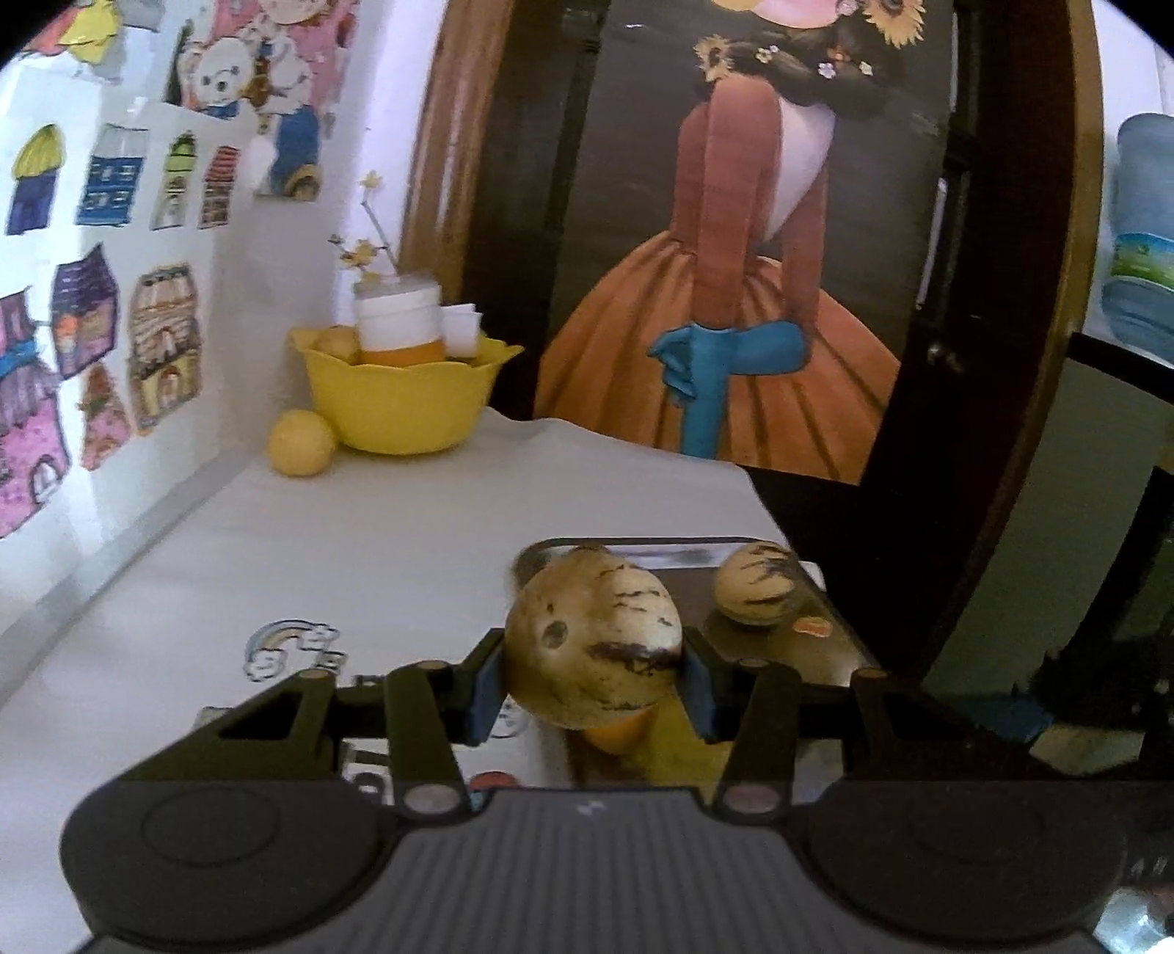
<question>How wide is the tan fruit at pixel 593,630 from the gripper's point of view (mm)?</question>
<answer>47 millimeters</answer>
<question>The tan fruit at pixel 593,630 from the yellowish fruit at pixel 303,442, distance (mm)?</question>
<answer>363 millimeters</answer>
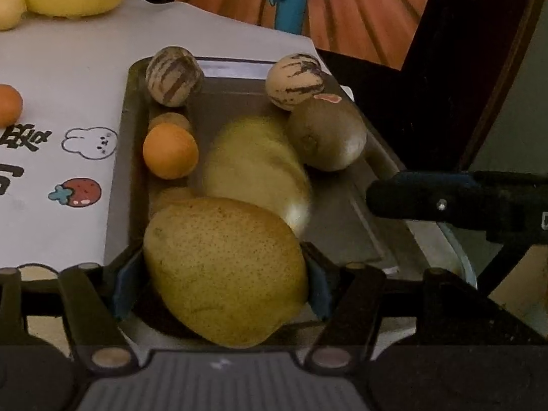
<question>How wide is the big speckled yellow fruit at pixel 224,262 from the gripper's point of view (mm)?</question>
<answer>51 millimeters</answer>
<question>The big speckled yellow fruit at pixel 224,262 from the striped fruit at pixel 174,73, distance (mm)?</question>
<answer>199 millimeters</answer>
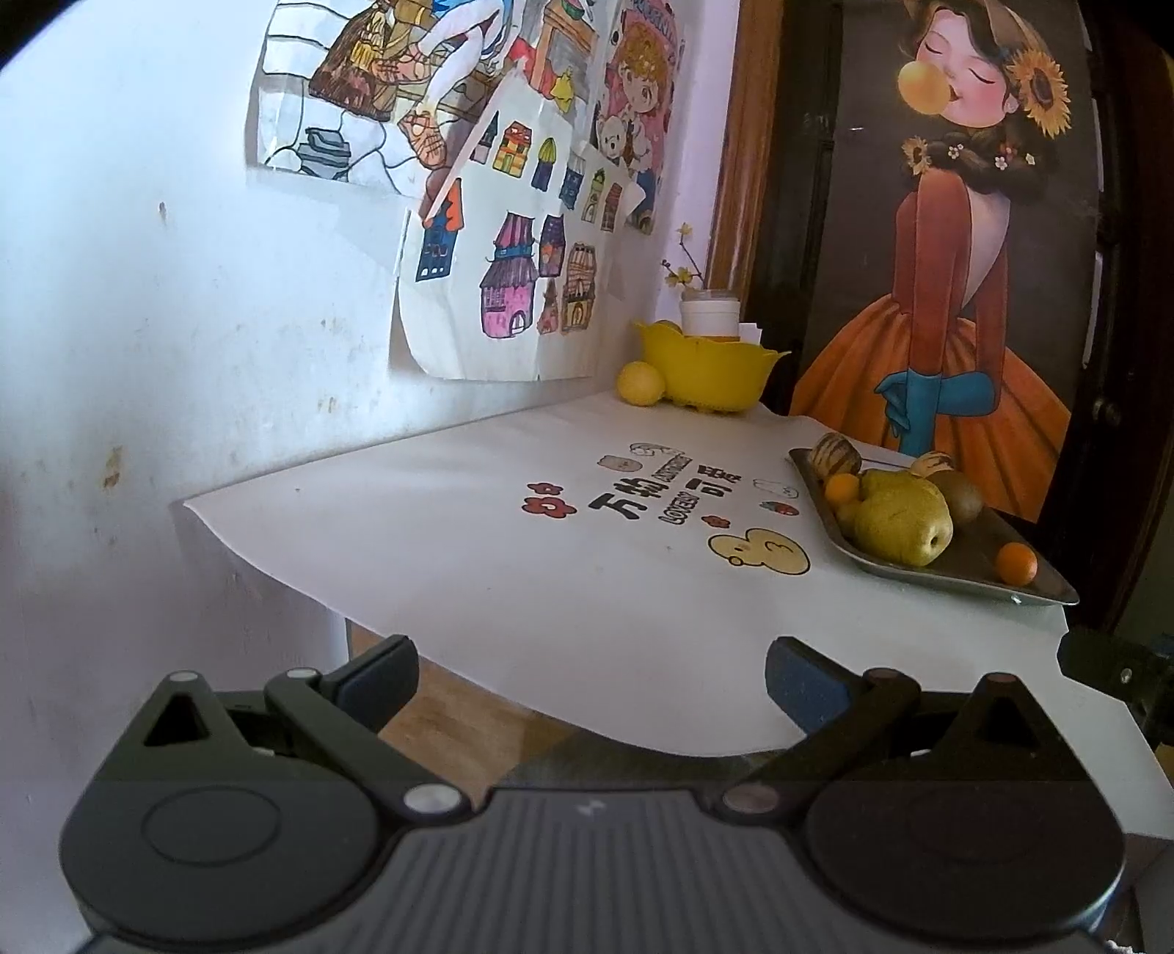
<question>The yellow bowl at pixel 706,376 from the white jar at pixel 711,312, distance (mm)?</question>
<answer>89 millimeters</answer>
